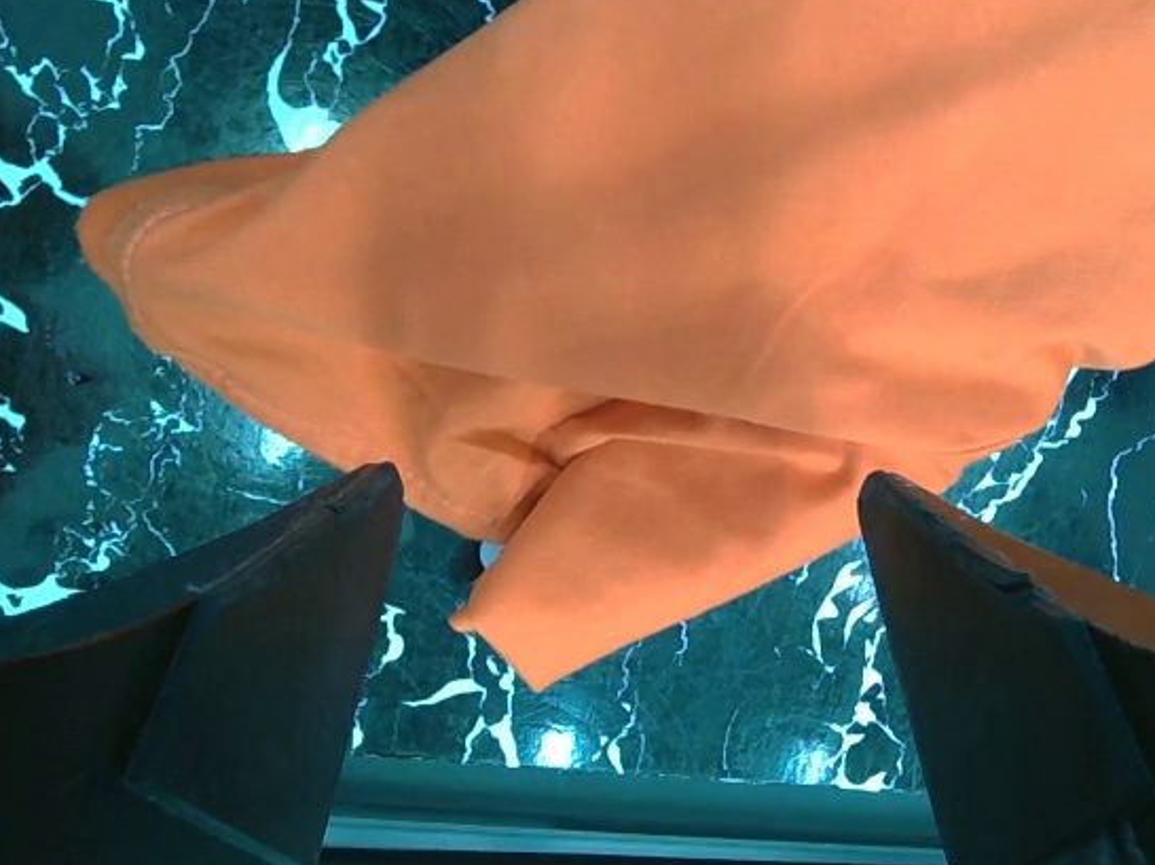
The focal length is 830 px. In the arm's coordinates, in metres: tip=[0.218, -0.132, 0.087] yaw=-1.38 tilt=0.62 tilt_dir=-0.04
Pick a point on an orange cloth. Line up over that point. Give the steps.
Orange cloth: pixel (777, 210)
Spot straight below the gripper: (600, 412)
Gap right in the image ~ 0.035 m
Gap up in the image ~ 0.048 m
Image right, in the arm's axes = (cos(yaw), sin(yaw)) = (cos(-1.38), sin(-1.38)) = (0.190, -0.982)
Image up, in the arm's axes = (-sin(yaw), cos(yaw)) = (0.982, 0.190)
Move = gap right * image right + gap up * image up = 0.035 * (0.190, -0.982) + 0.048 * (0.982, 0.190) = (0.054, -0.025) m
Target = tip + move = (0.218, -0.132) + (0.054, -0.025) = (0.272, -0.157) m
Length of the move = sqrt(0.054**2 + (-0.025)**2) = 0.060 m
Already lined up (within 0.02 m)? 0.060 >= 0.02, so no
